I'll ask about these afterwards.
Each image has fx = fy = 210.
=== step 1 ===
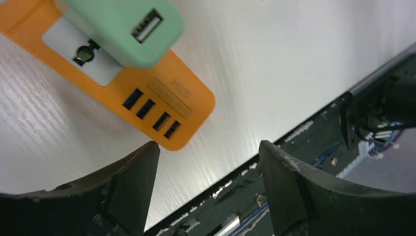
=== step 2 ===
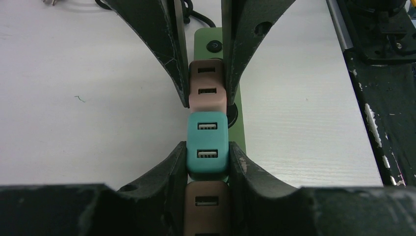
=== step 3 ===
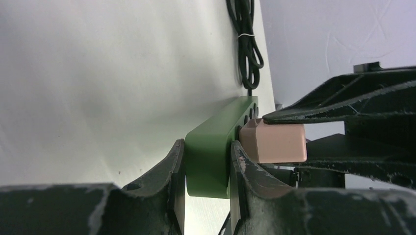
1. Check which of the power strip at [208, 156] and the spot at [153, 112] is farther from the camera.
The spot at [153, 112]
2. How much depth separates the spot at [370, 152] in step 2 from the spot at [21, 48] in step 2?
91 mm
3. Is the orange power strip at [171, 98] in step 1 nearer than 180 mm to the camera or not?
Yep
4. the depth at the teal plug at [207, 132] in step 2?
123 mm
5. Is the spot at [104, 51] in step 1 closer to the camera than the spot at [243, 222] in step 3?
Nope
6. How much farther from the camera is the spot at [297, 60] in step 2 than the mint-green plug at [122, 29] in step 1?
180 mm
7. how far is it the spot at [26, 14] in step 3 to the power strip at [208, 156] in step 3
128 mm
